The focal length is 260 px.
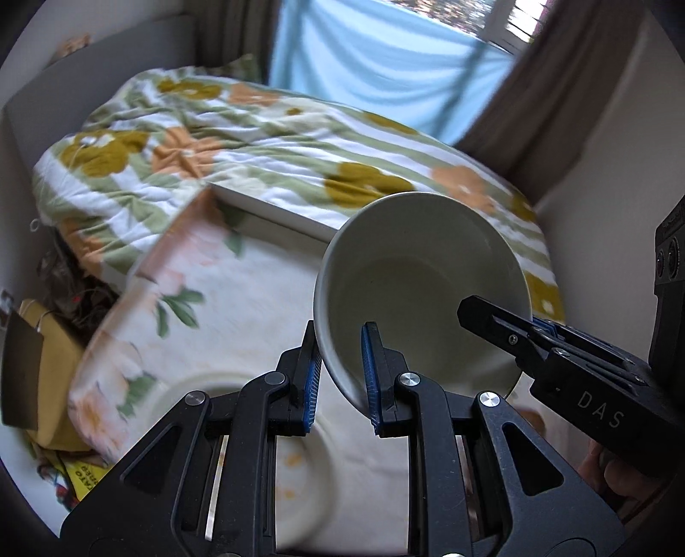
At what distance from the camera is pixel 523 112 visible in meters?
0.810

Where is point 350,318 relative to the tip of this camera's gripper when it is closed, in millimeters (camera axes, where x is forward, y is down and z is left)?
(-4, -8, -4)

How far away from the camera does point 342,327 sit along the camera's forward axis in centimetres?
12.3

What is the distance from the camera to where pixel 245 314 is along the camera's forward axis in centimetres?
26.5

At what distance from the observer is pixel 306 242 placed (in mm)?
331

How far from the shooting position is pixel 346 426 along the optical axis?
22.5cm

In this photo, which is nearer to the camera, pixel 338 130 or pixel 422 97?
pixel 338 130

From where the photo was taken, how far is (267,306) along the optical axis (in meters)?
0.276

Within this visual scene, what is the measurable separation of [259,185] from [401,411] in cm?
64.2

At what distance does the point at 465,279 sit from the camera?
129 millimetres

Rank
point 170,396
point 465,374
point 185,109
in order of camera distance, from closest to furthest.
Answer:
1. point 465,374
2. point 170,396
3. point 185,109

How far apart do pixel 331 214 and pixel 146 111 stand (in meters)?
0.717

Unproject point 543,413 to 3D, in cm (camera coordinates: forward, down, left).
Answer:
(26.8, 23.2, -31.2)

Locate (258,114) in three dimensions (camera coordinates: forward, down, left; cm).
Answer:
(77.0, -51.6, 29.0)

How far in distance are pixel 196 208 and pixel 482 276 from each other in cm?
31.4

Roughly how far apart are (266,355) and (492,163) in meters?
1.286

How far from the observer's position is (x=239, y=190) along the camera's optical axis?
0.595 meters

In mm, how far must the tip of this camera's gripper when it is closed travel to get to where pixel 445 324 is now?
57

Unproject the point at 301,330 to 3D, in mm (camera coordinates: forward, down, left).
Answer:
(272, 71, 44)

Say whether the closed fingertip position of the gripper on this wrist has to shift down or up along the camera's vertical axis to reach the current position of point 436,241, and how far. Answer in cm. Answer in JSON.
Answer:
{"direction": "up", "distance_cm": 4.6}

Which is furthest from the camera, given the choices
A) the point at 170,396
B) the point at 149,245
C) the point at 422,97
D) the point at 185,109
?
the point at 422,97

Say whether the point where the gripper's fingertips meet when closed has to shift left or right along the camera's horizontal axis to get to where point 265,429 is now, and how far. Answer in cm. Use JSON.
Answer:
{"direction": "left", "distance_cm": 1.9}

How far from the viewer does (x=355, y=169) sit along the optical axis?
2.385ft

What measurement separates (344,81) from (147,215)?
1.097 m

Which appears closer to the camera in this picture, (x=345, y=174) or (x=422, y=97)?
(x=345, y=174)

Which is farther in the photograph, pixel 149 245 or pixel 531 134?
pixel 531 134

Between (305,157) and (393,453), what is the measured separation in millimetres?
722
